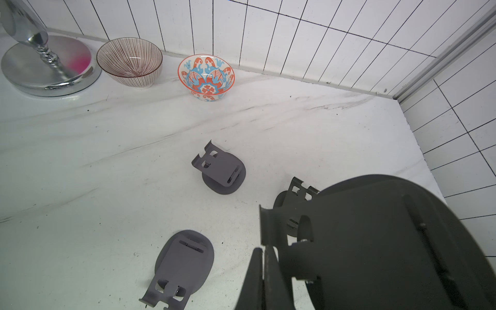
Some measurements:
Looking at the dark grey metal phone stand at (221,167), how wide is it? Around 90 millimeters.
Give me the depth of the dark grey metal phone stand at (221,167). Around 335 millimeters.
